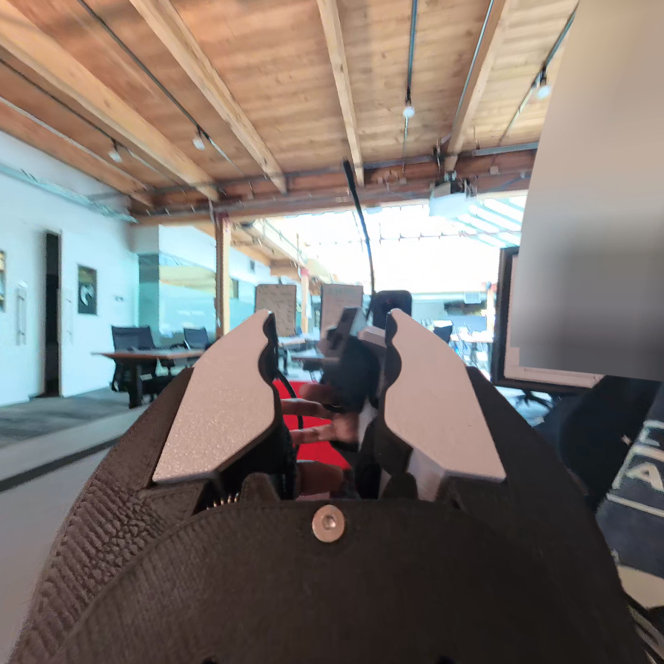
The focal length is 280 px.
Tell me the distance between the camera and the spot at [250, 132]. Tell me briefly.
Maybe 3.36 meters.
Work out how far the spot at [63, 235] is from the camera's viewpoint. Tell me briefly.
Roughly 4.01 meters.
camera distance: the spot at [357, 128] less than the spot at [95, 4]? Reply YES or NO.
NO
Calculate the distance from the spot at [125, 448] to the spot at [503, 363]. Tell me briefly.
About 0.63 meters apart.
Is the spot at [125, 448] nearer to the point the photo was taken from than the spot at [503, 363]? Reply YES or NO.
YES
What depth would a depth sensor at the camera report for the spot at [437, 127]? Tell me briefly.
Around 3.46 meters.
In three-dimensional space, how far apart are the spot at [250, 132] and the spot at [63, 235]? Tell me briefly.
My estimate is 3.12 meters.
